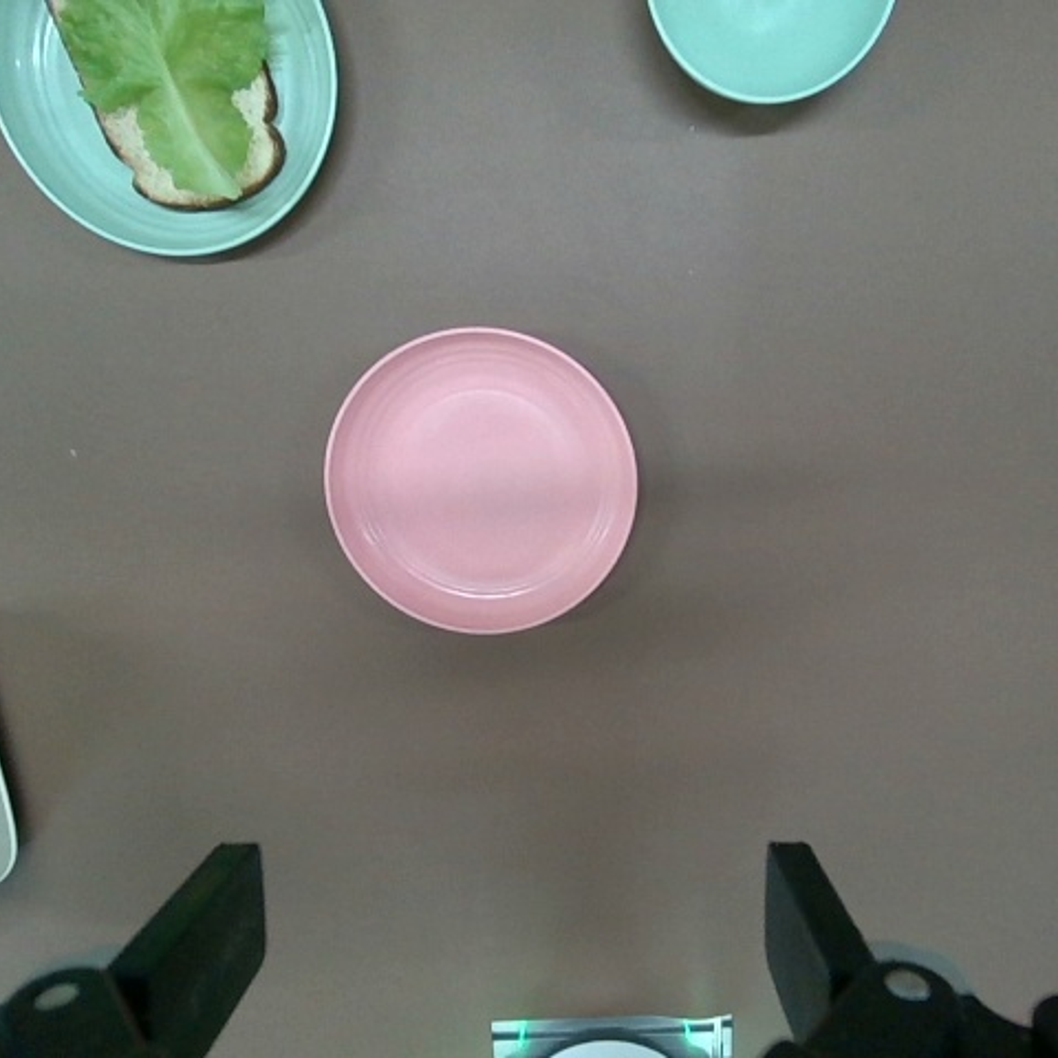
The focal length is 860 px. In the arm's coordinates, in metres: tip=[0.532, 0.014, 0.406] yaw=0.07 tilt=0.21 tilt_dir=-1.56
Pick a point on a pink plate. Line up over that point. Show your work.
Pink plate: pixel (479, 461)
Where the gripper would land: (561, 451)
Error right in the picture: about -0.054 m
Error up in the picture: about -0.006 m
Picture right, in the arm's axes = (cos(yaw), sin(yaw)) = (cos(0.07), sin(0.07)) = (0.998, 0.070)
Picture up, in the arm's axes = (-sin(yaw), cos(yaw)) = (-0.070, 0.998)
Move = error right * picture right + error up * picture up = -0.054 * (0.998, 0.070) + (-0.006) * (-0.070, 0.998) = (-0.053, -0.010) m
New position = tip + move = (0.532, 0.014) + (-0.053, -0.010) = (0.479, 0.004) m
Distance to move = sqrt((-0.053)^2 + (-0.010)^2) = 0.054 m
Already lined up (within 0.02 m)? 0.054 >= 0.02, so no
